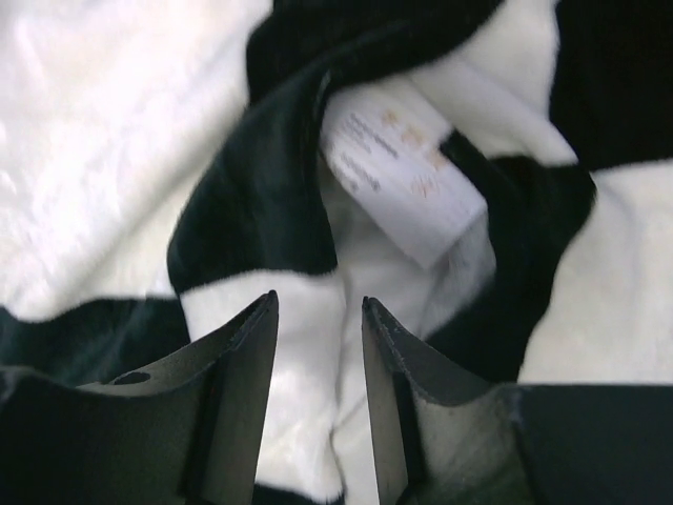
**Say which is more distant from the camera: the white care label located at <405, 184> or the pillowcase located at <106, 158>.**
Probably the pillowcase.

